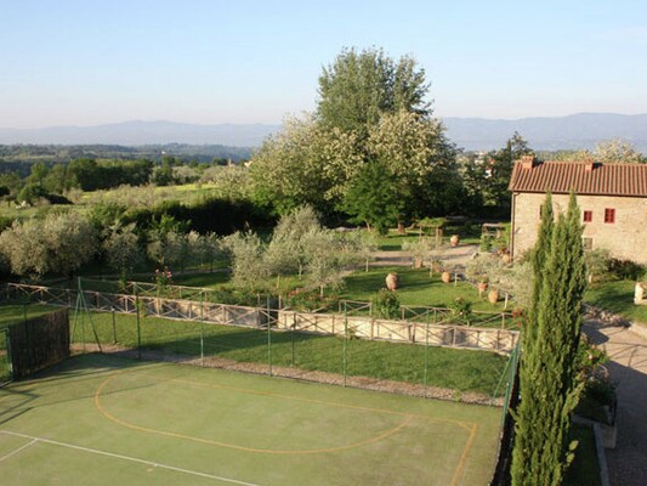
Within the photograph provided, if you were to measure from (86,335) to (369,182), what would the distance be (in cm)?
2726

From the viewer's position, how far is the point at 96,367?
21433 millimetres

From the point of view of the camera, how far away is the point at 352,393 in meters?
19.1

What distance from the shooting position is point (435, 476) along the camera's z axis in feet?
46.4

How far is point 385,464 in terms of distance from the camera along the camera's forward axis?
14.7 meters

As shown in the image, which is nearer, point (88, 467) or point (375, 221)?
point (88, 467)

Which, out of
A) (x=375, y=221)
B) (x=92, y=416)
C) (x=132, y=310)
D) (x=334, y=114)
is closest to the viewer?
(x=92, y=416)

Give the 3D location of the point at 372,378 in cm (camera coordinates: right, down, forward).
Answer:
(163, 454, 1999)

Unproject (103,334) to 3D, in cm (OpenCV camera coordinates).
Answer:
(-905, 378, 2461)

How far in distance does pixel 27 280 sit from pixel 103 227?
537cm

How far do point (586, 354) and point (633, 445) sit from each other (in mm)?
2927

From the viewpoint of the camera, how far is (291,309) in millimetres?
26367

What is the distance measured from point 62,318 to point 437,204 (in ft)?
127

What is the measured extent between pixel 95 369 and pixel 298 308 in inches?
346

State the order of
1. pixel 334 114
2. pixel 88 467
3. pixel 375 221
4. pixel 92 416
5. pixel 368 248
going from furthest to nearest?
pixel 334 114 > pixel 375 221 > pixel 368 248 > pixel 92 416 > pixel 88 467

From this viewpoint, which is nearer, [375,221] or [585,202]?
[585,202]

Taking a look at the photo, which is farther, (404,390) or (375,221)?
(375,221)

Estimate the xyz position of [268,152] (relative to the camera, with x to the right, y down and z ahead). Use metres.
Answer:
(-5.02, -8.32, 54.87)

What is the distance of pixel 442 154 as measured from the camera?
5266 cm

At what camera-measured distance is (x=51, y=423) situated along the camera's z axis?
17135 millimetres

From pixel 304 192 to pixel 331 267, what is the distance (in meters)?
24.4

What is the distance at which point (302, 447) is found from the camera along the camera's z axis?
51.7 ft

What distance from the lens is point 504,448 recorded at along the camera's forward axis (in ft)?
44.5
